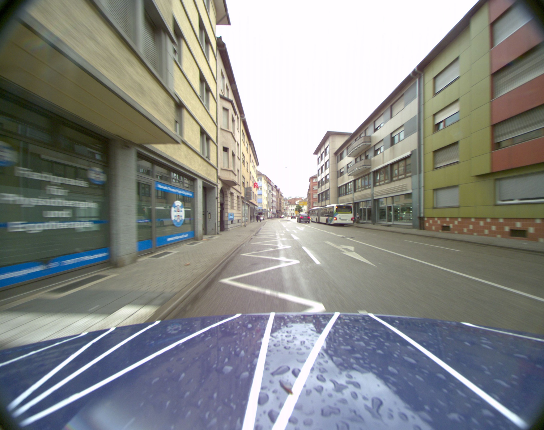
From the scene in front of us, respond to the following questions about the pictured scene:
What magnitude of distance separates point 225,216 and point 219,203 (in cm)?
282

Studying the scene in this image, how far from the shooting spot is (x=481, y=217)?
11.7 meters

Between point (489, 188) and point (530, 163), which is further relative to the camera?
point (489, 188)

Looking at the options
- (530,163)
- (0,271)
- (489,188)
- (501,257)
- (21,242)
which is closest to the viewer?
(0,271)

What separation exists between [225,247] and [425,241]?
1172 cm

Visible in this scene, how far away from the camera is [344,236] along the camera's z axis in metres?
13.5

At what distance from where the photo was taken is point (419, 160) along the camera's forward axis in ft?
54.4

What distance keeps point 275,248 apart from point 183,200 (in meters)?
5.76

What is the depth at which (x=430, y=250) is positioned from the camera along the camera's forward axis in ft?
27.5

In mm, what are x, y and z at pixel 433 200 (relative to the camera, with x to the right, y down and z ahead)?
(12877, -1347, 15302)

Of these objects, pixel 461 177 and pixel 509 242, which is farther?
pixel 461 177

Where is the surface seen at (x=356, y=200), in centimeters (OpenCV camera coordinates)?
(1291, -261, 2955)

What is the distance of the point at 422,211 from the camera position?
1640 cm

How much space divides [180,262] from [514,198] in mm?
16724

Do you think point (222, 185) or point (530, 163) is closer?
point (530, 163)

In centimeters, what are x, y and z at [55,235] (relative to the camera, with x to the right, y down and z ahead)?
(-428, 37, 376)

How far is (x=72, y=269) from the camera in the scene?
13.4ft

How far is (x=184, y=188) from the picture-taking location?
31.0ft

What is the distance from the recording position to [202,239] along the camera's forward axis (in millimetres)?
10888

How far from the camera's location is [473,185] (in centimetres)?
1220

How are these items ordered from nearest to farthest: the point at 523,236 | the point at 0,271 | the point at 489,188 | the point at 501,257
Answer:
the point at 0,271
the point at 501,257
the point at 523,236
the point at 489,188

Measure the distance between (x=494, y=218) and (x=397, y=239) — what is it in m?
5.21

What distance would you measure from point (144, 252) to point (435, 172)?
19721 mm
